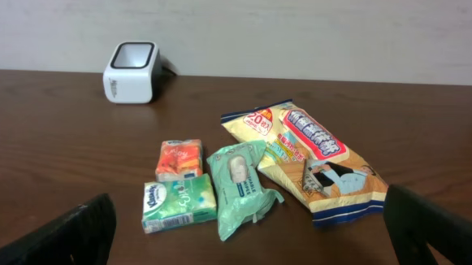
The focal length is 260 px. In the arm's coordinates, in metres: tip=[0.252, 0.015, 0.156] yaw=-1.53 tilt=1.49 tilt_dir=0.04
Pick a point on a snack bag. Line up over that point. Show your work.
Snack bag: at (247, 200)
Going straight down, the gripper lands: below the picture
Offset right in the picture: about 0.004 m
Offset up in the picture: about 0.123 m
Picture right, in the arm's axes = (cos(yaw), sin(yaw)) = (cos(-1.53), sin(-1.53)) = (0.041, -0.999)
Picture up, in the arm's axes = (-sin(yaw), cos(yaw)) = (0.999, 0.041)
Move = offset right * picture right + offset up * picture up = 0.004 * (0.041, -0.999) + 0.123 * (0.999, 0.041) = (0.123, 0.001) m
New position = tip + move = (0.252, 0.015) + (0.123, 0.001) = (0.375, 0.016) m
Distance to move = sqrt(0.123^2 + 0.001^2) = 0.123 m
Lined up to begin with (within 0.02 m)? 0.123 >= 0.02, so no
